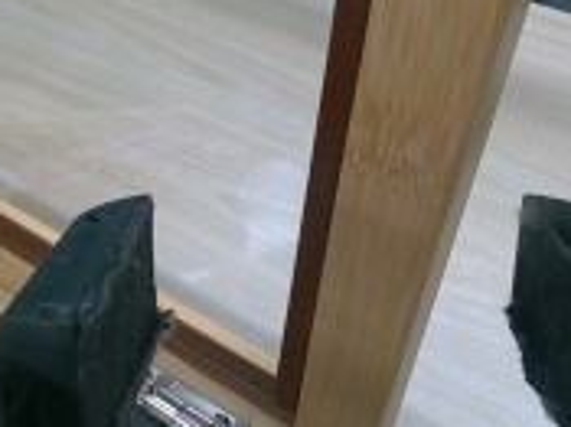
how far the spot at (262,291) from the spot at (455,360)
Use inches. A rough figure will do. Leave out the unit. 5
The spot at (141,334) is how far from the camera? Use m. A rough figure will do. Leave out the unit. 0.09
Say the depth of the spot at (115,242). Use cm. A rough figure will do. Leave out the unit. 8
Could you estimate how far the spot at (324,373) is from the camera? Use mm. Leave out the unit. 139
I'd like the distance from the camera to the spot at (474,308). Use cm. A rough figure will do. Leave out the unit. 26
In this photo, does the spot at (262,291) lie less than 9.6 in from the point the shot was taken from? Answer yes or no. Yes.
